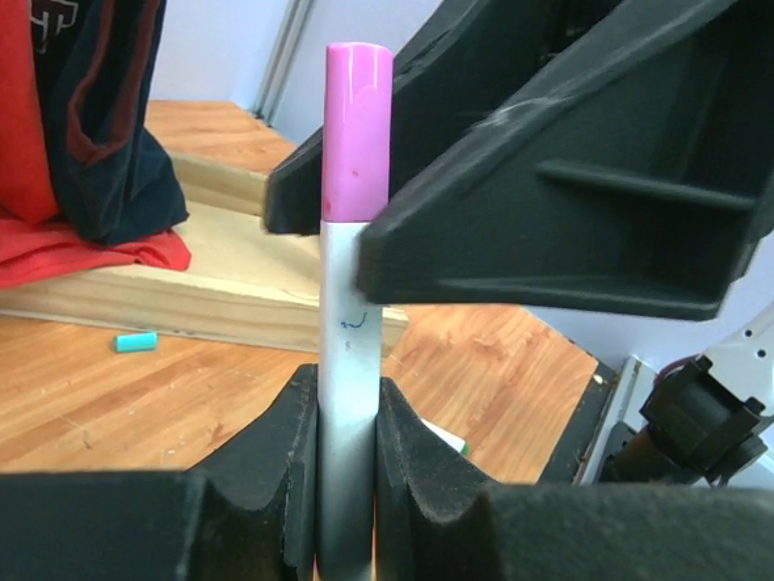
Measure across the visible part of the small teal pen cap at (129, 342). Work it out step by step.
Actual size ≈ 3.0 cm
Opposite edges: (114, 344), (156, 340)
Size in pixels = √((156 - 114)² + (344 - 340)²) = 42 px
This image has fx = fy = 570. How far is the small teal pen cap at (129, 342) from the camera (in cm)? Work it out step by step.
Distance = focal length · actual size / size in pixels = 570 · 3.0 / 42 = 40.7 cm
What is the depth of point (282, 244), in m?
0.63
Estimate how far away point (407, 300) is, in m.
0.09
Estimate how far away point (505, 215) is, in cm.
9.4
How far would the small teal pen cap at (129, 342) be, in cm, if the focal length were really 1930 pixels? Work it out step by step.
Distance = focal length · actual size / size in pixels = 1930 · 3.0 / 42 = 137.9 cm
